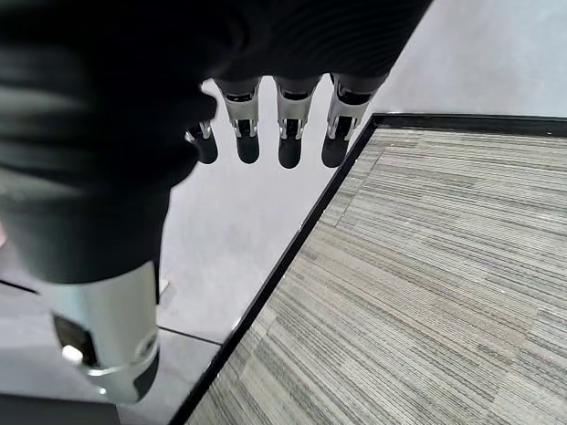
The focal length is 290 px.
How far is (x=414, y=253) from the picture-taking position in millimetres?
722

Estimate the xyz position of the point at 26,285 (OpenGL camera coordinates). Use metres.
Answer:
(-0.466, -0.133, -0.493)

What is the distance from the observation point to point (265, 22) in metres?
0.070

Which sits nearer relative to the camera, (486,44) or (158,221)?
(158,221)

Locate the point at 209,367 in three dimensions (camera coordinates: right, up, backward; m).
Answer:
(-0.220, -0.464, -0.825)

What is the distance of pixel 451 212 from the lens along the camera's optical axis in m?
0.729

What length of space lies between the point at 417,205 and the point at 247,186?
45.0cm

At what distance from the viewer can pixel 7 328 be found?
0.491m

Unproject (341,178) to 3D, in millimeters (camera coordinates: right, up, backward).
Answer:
(190, 110, -960)

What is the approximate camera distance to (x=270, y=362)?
0.762 meters

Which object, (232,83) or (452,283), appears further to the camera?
(452,283)

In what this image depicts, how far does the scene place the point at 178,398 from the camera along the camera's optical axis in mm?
784

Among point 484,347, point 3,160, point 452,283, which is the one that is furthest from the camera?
point 452,283

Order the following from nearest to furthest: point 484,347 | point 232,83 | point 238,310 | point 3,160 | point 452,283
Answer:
1. point 3,160
2. point 232,83
3. point 484,347
4. point 452,283
5. point 238,310

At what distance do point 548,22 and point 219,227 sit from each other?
740mm

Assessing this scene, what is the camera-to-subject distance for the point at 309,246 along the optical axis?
0.909m

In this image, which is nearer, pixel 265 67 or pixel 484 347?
pixel 265 67

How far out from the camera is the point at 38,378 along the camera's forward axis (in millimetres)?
547

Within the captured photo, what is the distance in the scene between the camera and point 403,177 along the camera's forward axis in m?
0.859

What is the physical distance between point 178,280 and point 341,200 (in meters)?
0.551

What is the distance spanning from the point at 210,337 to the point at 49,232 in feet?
2.747

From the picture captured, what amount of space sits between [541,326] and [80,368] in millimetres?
702

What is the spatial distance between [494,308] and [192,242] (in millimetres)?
649
